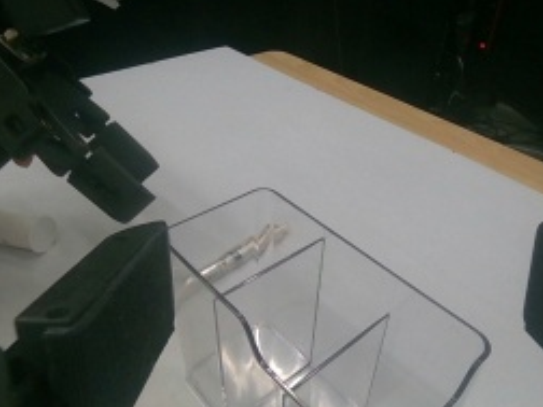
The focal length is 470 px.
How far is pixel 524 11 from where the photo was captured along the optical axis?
1.787 m

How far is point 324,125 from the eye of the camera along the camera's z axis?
0.518 m

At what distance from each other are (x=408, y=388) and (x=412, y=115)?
1.457 feet

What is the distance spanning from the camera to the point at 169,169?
436mm

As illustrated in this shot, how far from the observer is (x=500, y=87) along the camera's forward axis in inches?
78.32

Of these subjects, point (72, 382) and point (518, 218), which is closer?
point (72, 382)

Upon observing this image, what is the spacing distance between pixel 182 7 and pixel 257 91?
0.800m

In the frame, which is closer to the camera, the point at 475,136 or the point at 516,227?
the point at 516,227

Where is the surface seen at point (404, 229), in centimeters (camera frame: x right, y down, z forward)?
(10.7, 2.1, 37.1)

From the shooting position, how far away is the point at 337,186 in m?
0.419

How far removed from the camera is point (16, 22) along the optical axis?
0.771 feet

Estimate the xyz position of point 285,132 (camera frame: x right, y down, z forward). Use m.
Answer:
(0.016, -0.076, 0.503)

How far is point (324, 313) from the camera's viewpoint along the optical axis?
0.755 ft

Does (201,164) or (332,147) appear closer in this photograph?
(201,164)

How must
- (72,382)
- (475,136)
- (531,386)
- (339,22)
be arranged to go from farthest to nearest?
(339,22)
(475,136)
(531,386)
(72,382)

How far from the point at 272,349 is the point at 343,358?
0.088m

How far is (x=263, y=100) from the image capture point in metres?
0.571

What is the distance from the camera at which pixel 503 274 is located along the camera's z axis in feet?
1.084

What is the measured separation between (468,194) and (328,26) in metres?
1.314

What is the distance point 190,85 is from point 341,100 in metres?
0.194

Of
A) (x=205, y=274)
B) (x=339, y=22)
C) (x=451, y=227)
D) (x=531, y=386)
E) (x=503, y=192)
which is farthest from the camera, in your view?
(x=339, y=22)

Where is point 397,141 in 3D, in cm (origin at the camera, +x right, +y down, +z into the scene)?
(13.4, -6.6, 49.3)

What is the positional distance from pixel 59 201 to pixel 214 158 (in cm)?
14.0
